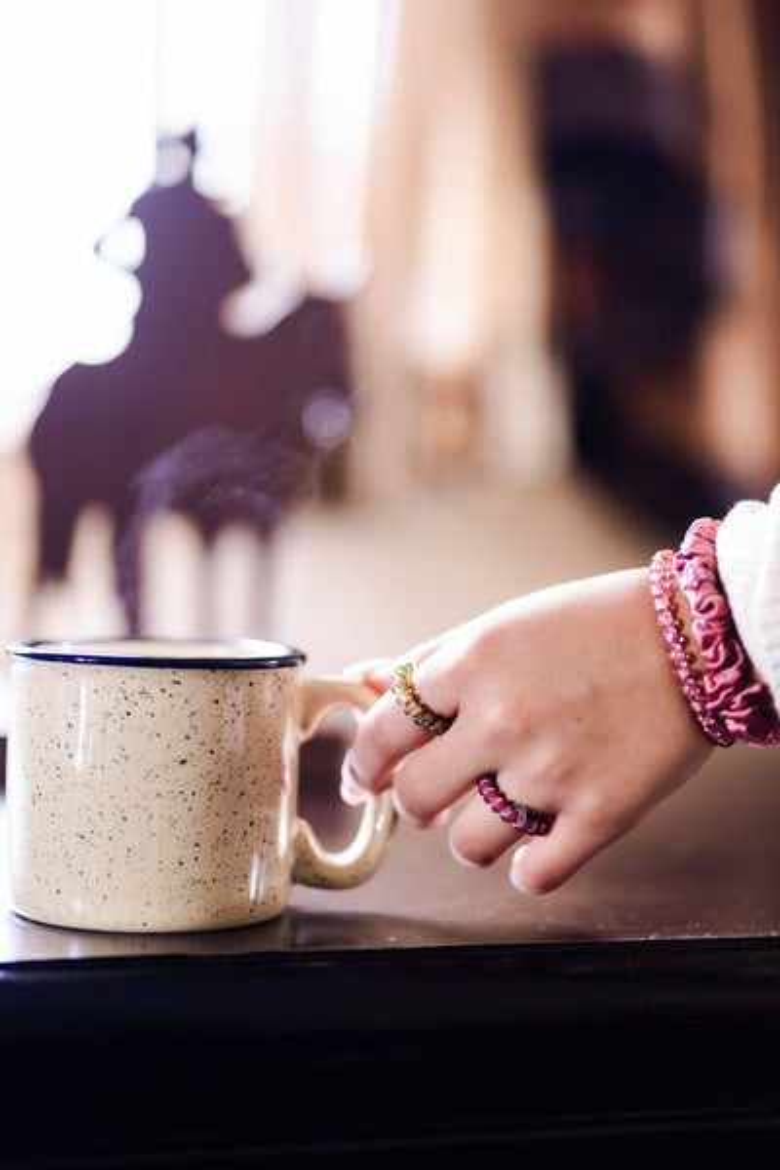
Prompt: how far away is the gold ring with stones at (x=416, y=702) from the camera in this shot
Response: approximately 52.2 centimetres

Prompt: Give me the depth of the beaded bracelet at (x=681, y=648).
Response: approximately 51.5 centimetres

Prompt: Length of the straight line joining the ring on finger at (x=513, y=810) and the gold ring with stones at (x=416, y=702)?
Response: approximately 4.0 centimetres

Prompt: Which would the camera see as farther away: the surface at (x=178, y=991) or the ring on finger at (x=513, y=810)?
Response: the ring on finger at (x=513, y=810)

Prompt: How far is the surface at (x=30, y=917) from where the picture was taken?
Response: approximately 50.2 centimetres

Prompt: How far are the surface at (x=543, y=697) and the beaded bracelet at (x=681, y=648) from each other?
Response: approximately 3.9 centimetres

